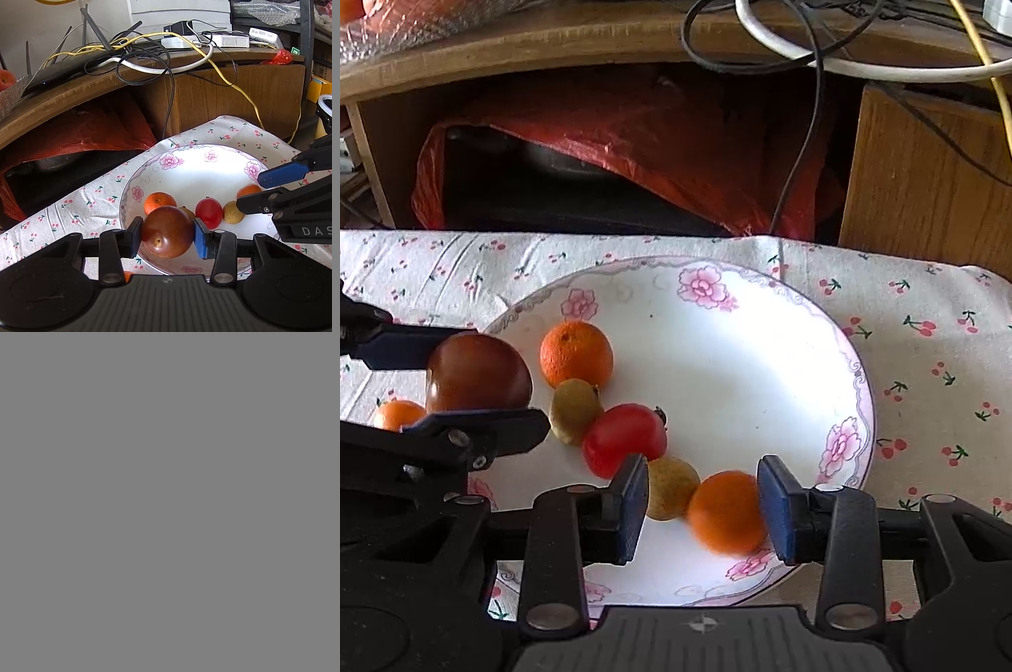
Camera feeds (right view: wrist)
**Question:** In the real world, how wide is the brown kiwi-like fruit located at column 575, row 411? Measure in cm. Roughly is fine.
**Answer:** 2

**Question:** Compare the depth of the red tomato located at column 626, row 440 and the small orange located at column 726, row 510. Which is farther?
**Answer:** red tomato

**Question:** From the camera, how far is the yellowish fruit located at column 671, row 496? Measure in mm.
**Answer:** 183

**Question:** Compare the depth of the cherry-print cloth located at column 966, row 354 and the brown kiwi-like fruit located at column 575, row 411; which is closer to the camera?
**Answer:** brown kiwi-like fruit

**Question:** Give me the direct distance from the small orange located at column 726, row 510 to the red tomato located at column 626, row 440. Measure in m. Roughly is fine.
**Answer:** 0.05

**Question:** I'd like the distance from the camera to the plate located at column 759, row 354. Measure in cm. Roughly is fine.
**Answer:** 24

